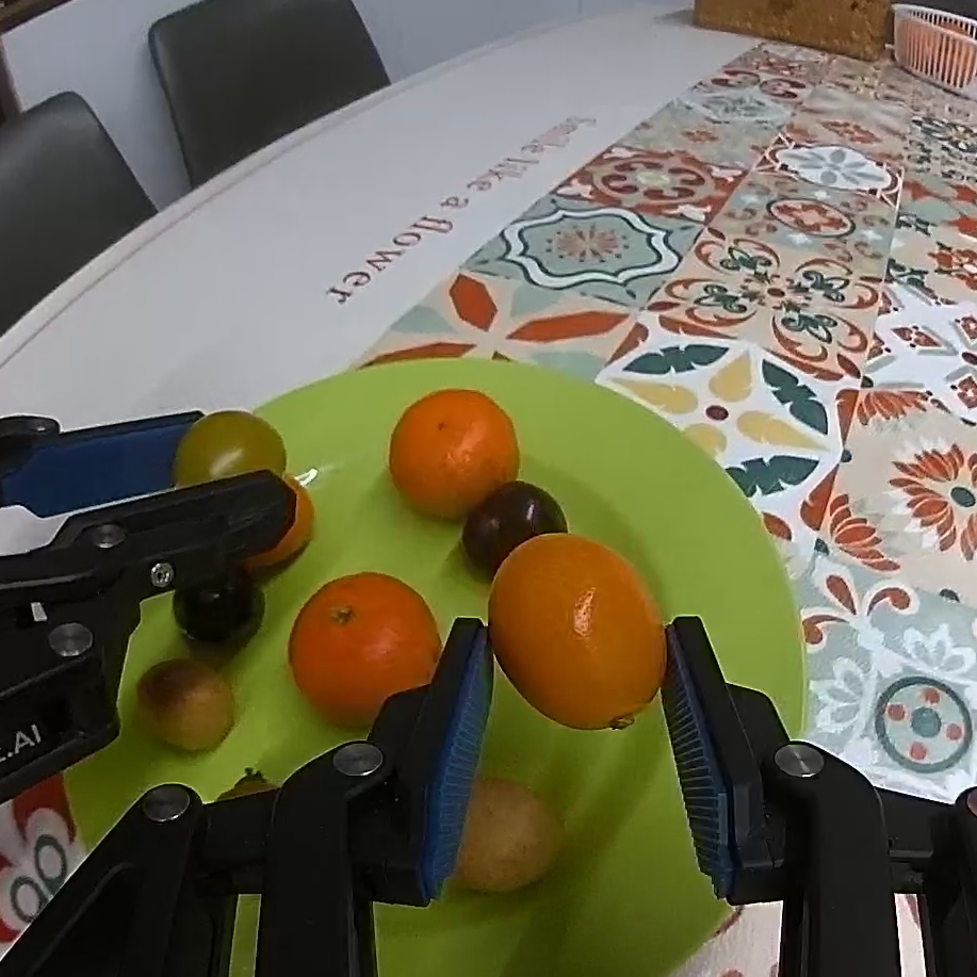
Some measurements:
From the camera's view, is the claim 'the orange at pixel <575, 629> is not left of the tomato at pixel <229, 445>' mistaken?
no

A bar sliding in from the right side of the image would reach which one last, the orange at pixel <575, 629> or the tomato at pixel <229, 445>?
the tomato

